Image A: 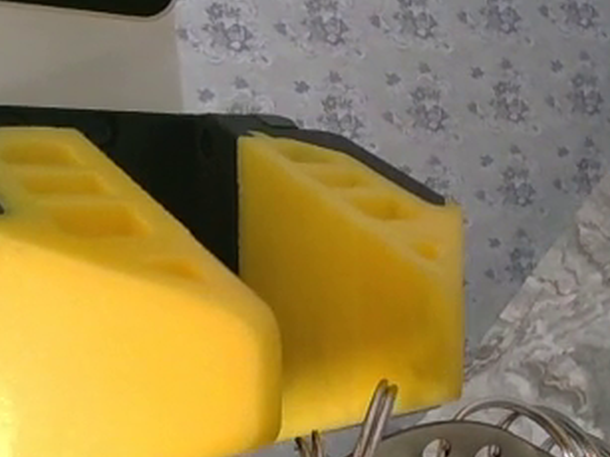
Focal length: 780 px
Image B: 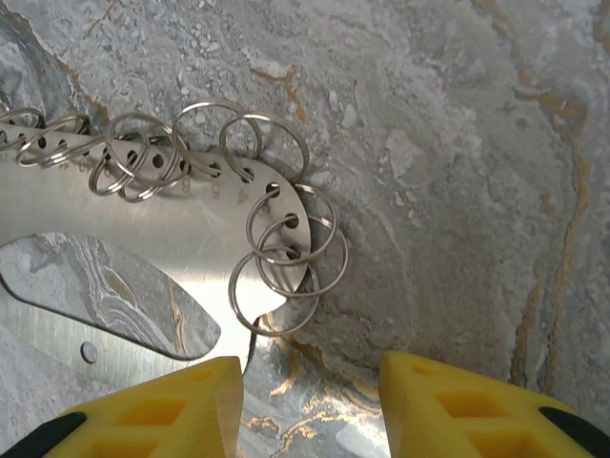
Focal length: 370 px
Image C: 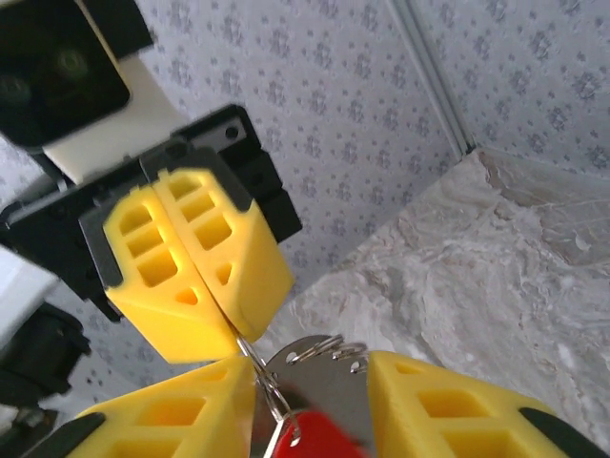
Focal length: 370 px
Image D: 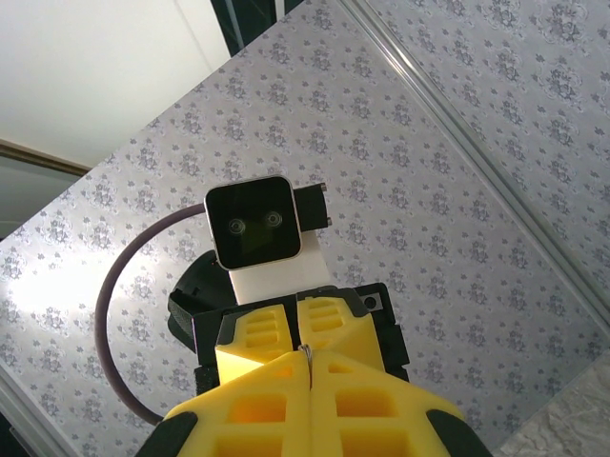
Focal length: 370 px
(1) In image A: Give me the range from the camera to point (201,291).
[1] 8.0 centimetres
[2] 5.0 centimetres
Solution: 1
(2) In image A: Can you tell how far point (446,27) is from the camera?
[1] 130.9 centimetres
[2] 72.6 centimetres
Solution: 2
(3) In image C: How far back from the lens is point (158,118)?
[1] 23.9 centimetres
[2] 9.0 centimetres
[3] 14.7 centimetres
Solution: 3
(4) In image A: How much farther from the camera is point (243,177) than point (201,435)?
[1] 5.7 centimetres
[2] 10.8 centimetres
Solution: 1
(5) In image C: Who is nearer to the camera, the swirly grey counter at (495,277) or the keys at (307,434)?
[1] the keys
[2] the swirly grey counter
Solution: 1
